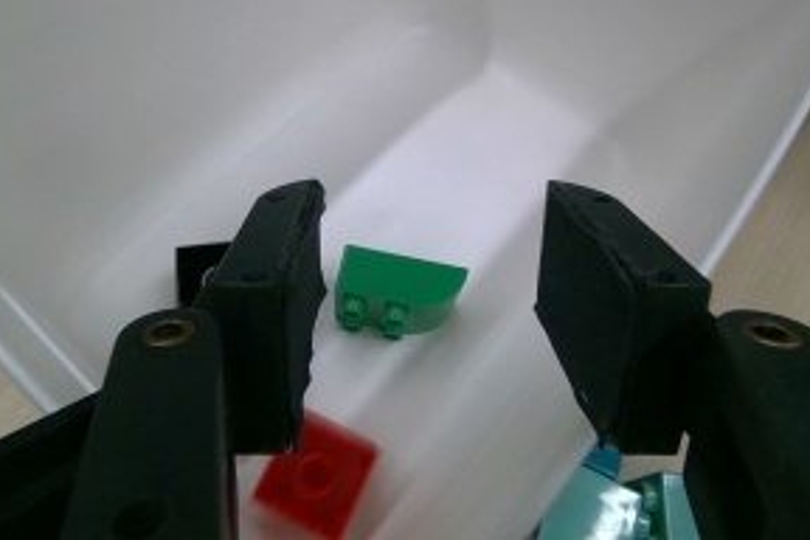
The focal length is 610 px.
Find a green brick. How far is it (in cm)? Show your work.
Pixel: (397, 291)
Edge pixels: (335, 285), (451, 308)
Span in pixels = sqrt((451 - 335)^2 + (308 - 285)^2) = 118 px
Real span: about 4.5 cm
Distance from the camera = focal length * real span / span in pixels = 610 * 4.5 / 118 = 23.3 cm
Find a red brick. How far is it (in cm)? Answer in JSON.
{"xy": [322, 471], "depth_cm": 20.2}
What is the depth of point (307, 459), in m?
0.203
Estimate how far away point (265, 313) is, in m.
0.074
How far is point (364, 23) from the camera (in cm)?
31.4
